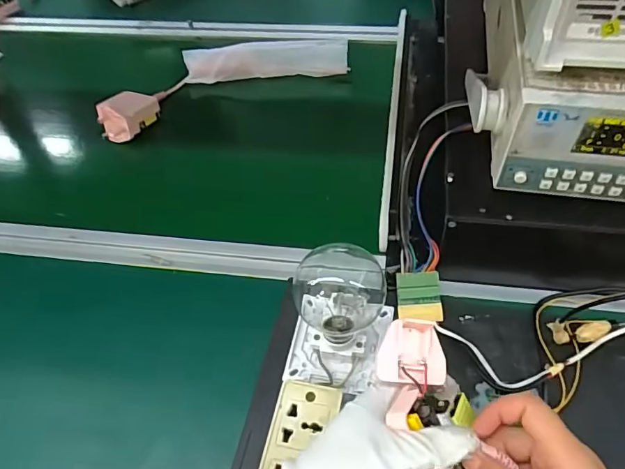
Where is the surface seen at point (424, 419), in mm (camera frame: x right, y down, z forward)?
(70, 116, 284)

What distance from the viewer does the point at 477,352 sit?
0.393m

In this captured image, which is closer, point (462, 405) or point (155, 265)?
point (462, 405)

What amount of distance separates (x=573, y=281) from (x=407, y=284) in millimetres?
173

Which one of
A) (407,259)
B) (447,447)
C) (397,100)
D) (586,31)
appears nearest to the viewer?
(447,447)

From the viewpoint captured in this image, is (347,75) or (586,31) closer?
(586,31)

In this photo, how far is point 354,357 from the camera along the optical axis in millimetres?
396

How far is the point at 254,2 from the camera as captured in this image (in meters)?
0.959

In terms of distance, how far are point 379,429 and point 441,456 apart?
0.038 meters

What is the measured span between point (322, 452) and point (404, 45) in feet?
1.765

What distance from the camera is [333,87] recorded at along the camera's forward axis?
0.682 metres

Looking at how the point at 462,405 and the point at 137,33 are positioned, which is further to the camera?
the point at 137,33

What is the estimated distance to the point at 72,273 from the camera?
25.53 inches

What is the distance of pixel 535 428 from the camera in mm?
282

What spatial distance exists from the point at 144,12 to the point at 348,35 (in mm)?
434

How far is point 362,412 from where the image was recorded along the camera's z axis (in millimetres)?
292

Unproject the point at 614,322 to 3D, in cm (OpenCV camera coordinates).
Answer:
(26.8, 7.8, 39.2)

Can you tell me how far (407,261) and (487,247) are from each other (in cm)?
8.9

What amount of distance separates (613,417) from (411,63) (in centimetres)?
50.5

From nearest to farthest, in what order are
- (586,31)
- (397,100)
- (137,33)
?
(586,31)
(397,100)
(137,33)

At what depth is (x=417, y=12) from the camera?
86.7cm

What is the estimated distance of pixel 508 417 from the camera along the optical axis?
29.3 cm

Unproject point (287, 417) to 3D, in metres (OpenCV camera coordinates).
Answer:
(-0.020, 0.145, 0.364)
